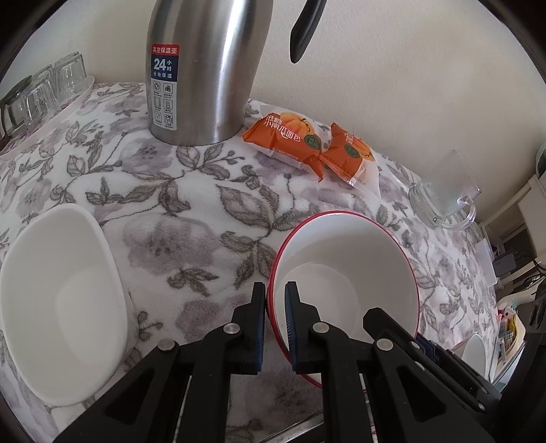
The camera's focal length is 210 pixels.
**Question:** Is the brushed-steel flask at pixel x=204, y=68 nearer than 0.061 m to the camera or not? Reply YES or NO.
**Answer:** NO

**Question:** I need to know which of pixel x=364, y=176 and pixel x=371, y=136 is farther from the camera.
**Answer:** pixel x=371, y=136

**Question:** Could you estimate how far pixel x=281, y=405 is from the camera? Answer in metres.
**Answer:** 0.12

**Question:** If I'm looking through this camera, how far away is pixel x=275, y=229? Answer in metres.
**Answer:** 0.18

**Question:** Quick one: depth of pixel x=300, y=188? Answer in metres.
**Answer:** 0.22

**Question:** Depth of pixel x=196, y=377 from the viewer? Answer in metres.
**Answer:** 0.05

